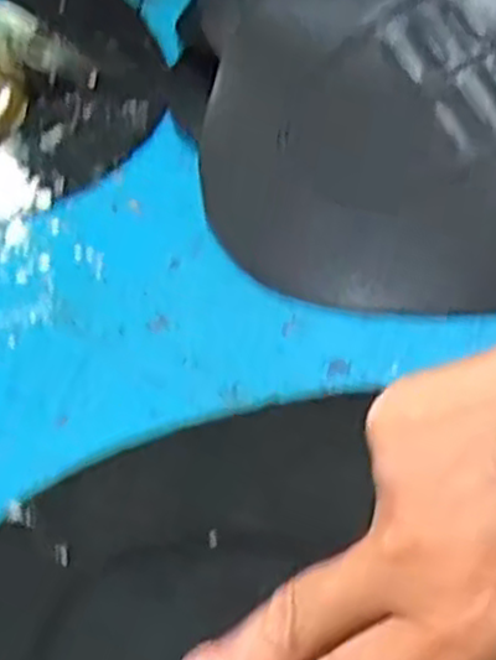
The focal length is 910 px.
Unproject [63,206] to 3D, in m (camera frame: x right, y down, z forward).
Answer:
(-0.076, -0.053, 0.391)

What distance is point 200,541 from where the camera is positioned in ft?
0.969

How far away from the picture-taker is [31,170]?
0.404 m

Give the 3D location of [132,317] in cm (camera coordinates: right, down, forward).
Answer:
(-4.3, -0.5, 35.3)

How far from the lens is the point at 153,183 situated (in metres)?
0.389

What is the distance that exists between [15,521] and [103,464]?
0.032 metres

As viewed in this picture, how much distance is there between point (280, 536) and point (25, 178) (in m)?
0.201

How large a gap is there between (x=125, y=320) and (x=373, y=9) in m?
0.158

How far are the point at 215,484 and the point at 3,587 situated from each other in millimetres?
72

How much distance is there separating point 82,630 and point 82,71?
25.3 cm

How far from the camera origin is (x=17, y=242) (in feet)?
1.267

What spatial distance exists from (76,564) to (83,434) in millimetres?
48

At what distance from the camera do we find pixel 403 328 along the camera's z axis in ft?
1.078

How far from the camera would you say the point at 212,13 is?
39.8 cm

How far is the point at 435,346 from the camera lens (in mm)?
323

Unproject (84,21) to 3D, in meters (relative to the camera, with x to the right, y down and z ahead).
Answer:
(-0.082, -0.157, 0.462)

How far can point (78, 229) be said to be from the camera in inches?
15.06

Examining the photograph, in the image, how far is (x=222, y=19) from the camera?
0.393 m

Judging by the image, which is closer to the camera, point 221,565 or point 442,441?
point 442,441
